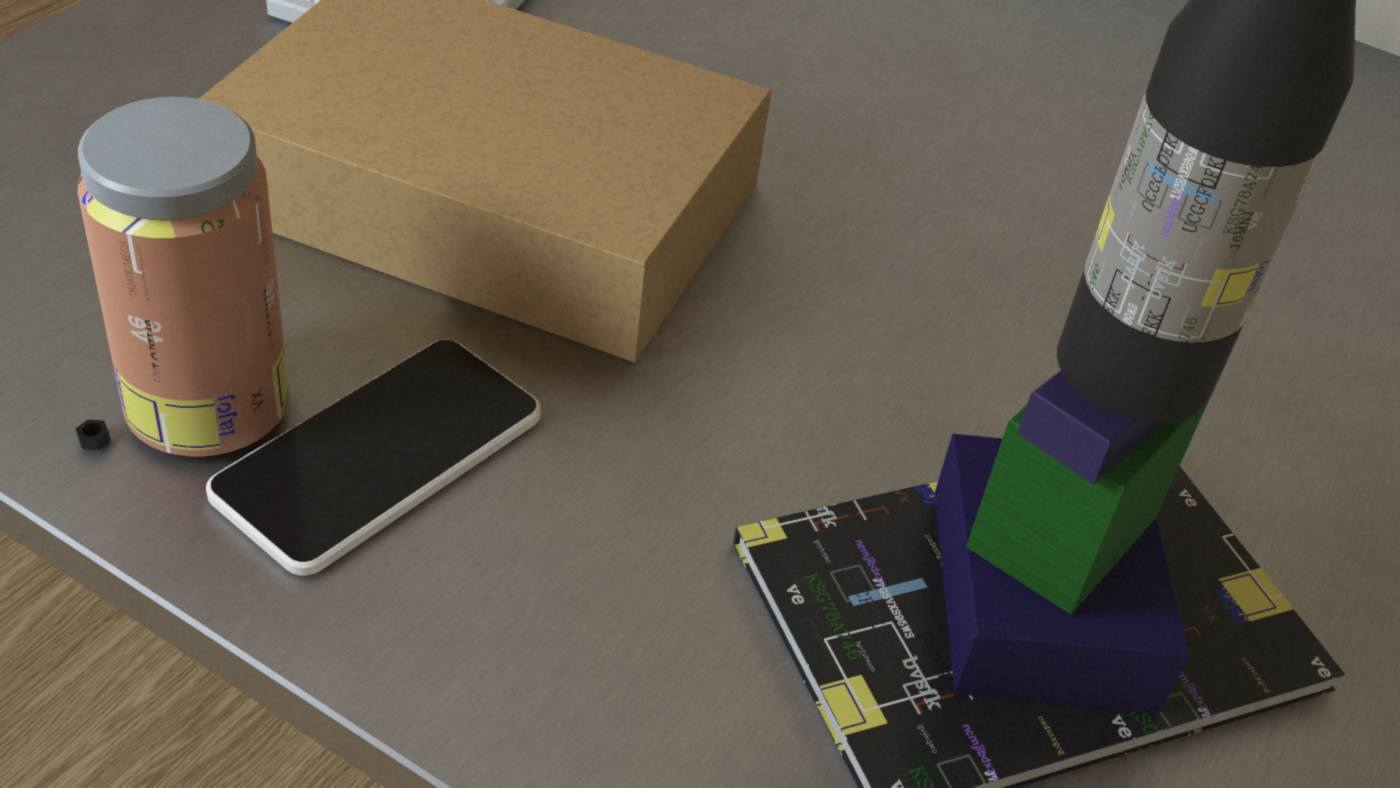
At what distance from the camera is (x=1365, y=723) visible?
2.244ft

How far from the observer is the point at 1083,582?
627mm

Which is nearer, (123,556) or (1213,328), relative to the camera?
(1213,328)

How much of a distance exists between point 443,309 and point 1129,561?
364mm

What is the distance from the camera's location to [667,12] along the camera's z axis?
1.051 metres

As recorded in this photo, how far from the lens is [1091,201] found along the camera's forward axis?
944 mm

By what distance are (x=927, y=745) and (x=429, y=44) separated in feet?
1.559

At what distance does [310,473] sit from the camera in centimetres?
71.4

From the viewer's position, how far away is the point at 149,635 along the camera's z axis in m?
1.772

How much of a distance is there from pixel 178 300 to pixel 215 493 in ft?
0.309

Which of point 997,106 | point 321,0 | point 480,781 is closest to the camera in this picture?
point 480,781

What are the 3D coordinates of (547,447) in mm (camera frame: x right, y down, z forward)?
(-72, 25, 752)

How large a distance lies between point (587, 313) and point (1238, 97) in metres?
0.378

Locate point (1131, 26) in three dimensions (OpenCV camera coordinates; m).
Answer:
(0.300, -0.255, 1.101)

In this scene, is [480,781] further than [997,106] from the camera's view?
No

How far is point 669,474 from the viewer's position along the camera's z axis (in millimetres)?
748

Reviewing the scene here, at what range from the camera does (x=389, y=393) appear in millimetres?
756
